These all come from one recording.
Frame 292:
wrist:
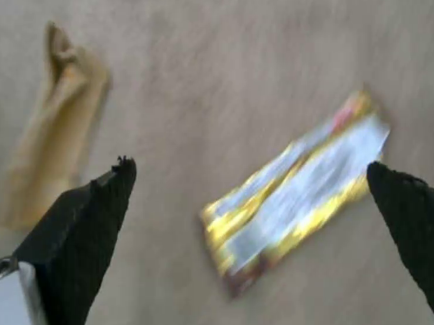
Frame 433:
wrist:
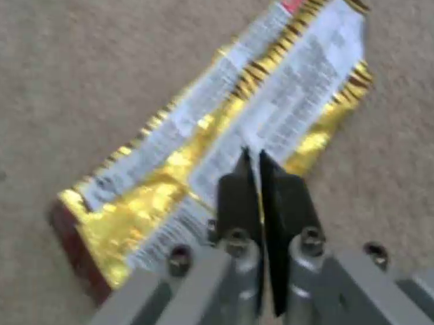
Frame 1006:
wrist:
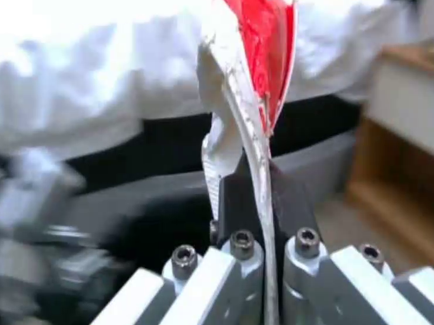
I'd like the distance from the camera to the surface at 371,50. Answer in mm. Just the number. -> 914
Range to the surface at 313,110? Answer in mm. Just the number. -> 909
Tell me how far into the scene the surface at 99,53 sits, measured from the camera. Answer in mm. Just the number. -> 532
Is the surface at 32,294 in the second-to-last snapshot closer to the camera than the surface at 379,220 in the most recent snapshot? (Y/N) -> Y
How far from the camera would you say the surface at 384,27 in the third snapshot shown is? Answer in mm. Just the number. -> 980
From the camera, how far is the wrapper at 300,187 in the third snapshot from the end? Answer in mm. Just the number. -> 288
